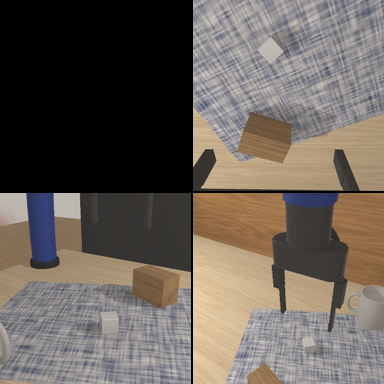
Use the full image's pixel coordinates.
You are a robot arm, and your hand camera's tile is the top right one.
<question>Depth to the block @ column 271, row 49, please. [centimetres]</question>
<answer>23.7 cm</answer>
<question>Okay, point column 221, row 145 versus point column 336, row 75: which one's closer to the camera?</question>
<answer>point column 336, row 75</answer>
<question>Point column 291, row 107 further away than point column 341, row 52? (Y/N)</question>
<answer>Y</answer>
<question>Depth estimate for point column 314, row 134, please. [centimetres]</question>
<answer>34.7 cm</answer>
